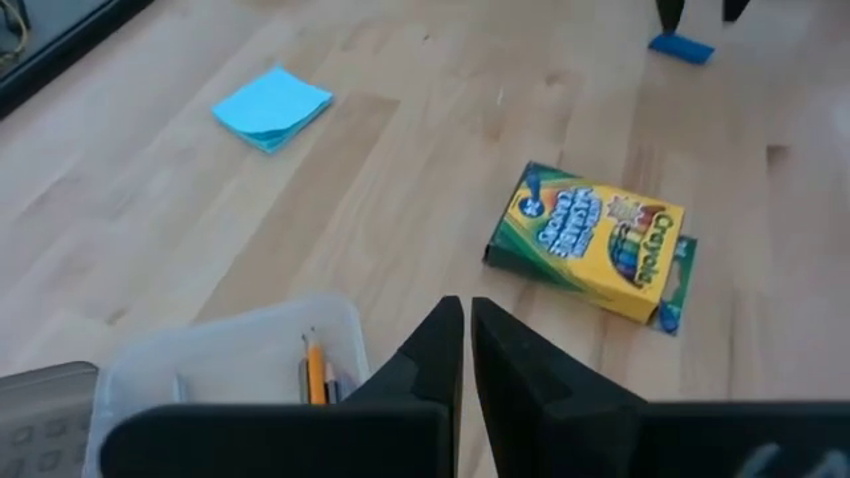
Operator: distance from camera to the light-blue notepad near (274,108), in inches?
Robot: About 14.3 inches.
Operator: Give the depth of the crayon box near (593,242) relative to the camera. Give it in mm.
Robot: Roughly 249 millimetres from the viewpoint.
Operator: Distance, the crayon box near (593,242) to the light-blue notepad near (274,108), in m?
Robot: Best guess: 0.277 metres.
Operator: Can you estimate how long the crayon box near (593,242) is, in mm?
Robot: About 118 millimetres.
